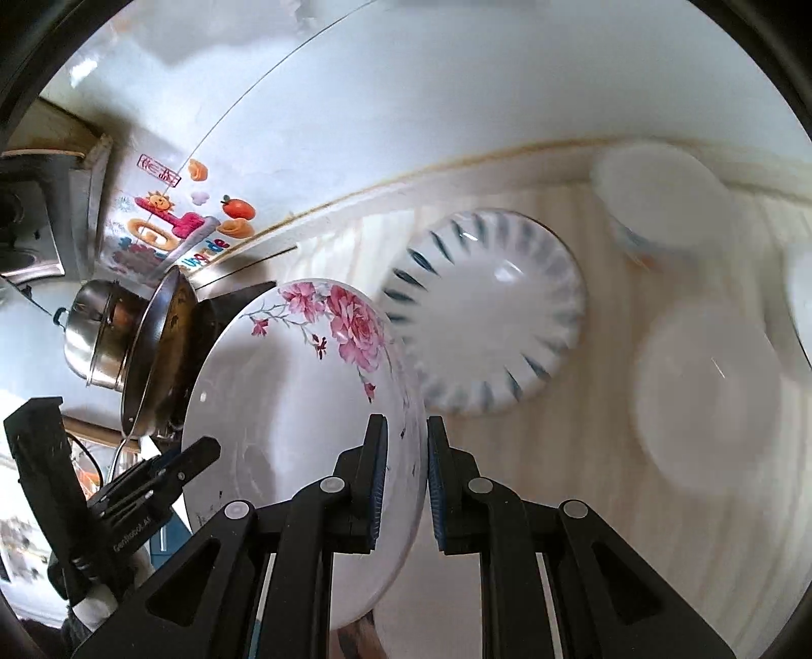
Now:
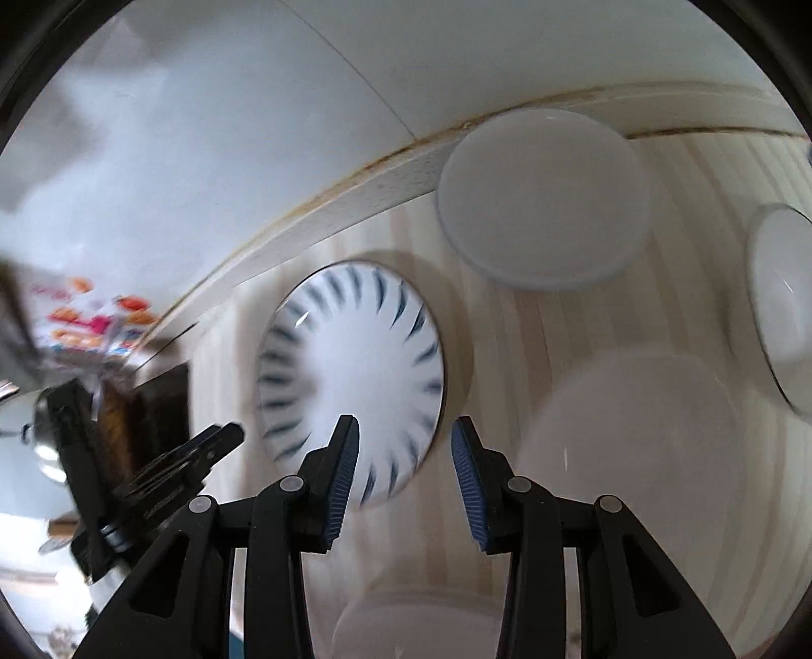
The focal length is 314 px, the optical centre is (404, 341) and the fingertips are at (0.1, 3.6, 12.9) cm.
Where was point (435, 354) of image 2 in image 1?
[568, 292]
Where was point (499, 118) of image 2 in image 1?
[634, 143]
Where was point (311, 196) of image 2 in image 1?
[473, 155]
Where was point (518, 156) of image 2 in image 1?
[646, 171]
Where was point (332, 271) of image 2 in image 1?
[483, 214]
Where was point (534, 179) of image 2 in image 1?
[656, 188]
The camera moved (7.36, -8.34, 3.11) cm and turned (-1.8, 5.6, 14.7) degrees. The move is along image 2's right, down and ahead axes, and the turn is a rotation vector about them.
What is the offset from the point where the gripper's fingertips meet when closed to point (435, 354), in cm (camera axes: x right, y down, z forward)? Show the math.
Same point in image 1: (568, 292)
Lens distortion: too large to triangulate
Estimated depth ≈ 20.6 cm
Right of the camera = (x - centre x) × depth / focal length = (435 - 404) × 20.6 / 314 = 2.0 cm
Down from the camera = (y - centre y) × depth / focal length = (354 - 341) × 20.6 / 314 = 0.9 cm
Offset = (right, down, depth) - fingertips = (2.0, 0.9, 20.6) - (0.1, 3.6, 12.9) = (1.9, -2.7, 7.7) cm
Between the fingers? no
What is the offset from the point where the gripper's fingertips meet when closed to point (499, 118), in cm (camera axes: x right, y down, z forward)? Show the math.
Same point in image 1: (634, 143)
Lens distortion: too large to triangulate
Estimated depth ≈ 15.5 cm
Right of the camera ≈ 6.0 cm
Down from the camera ≈ -14.1 cm
Offset = (right, down, depth) - fingertips = (6.0, -14.1, 15.5) - (0.1, 3.6, 12.9) = (5.9, -17.7, 2.6) cm
Between the fingers? no
